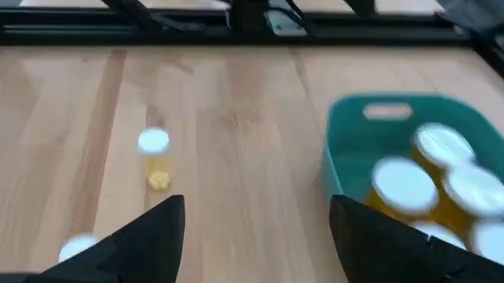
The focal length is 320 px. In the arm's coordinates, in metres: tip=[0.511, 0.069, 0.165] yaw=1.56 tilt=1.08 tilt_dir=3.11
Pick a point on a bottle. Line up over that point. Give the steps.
Bottle: pixel (154, 140)
Where the gripper would land: below the picture
Offset right in the picture ≈ -0.066 m
Offset up in the picture ≈ 0.127 m
Picture right, in the arm's axes = (cos(yaw), sin(yaw)) = (cos(1.56), sin(1.56)) = (0.011, 1.000)
Picture up, in the arm's axes = (-sin(yaw), cos(yaw)) = (-1.000, 0.011)
Move = offset right × picture right + offset up × picture up = -0.066 × (0.011, 1.000) + 0.127 × (-1.000, 0.011) = (-0.128, -0.065) m
New position = tip + move = (0.511, 0.069) + (-0.128, -0.065) = (0.383, 0.004) m
Distance to move = √((-0.128)² + (-0.065)²) = 0.144 m
Lined up before moving (within 0.02 m)? 0.144 ≥ 0.02, so no
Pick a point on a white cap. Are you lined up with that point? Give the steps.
White cap: pixel (405, 188)
Where the gripper would land: below the picture
Offset right in the picture ≈ 0.129 m
Offset up in the picture ≈ 0.082 m
Picture right, in the arm's axes = (cos(yaw), sin(yaw)) = (cos(1.56), sin(1.56)) = (0.011, 1.000)
Picture up, in the arm's axes = (-sin(yaw), cos(yaw)) = (-1.000, 0.011)
Move = offset right × picture right + offset up × picture up = 0.129 × (0.011, 1.000) + 0.082 × (-1.000, 0.011) = (-0.081, 0.130) m
New position = tip + move = (0.511, 0.069) + (-0.081, 0.130) = (0.430, 0.199) m
Distance to move = √((-0.081)² + 0.130²) = 0.153 m
Lined up (within 0.02 m)? 0.153 ≥ 0.02, so no
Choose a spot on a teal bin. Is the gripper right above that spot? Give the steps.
Teal bin: pixel (365, 138)
Where the gripper would land: below the picture
Offset right in the picture ≈ 0.137 m
Offset up in the picture ≈ 0.171 m
Picture right, in the arm's axes = (cos(yaw), sin(yaw)) = (cos(1.56), sin(1.56)) = (0.011, 1.000)
Picture up, in the arm's axes = (-sin(yaw), cos(yaw)) = (-1.000, 0.011)
Move = offset right × picture right + offset up × picture up = 0.137 × (0.011, 1.000) + 0.171 × (-1.000, 0.011) = (-0.169, 0.139) m
New position = tip + move = (0.511, 0.069) + (-0.169, 0.139) = (0.342, 0.208) m
Distance to move = √((-0.169)² + 0.139²) = 0.219 m
Lined up (within 0.02 m)? 0.219 ≥ 0.02, so no
